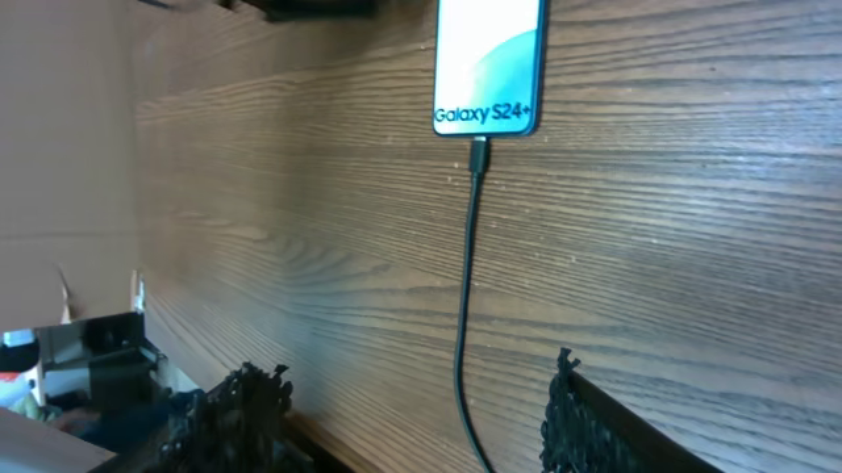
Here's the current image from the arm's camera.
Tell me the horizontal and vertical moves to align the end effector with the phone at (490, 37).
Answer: right by 4.3 cm, then up by 7.3 cm
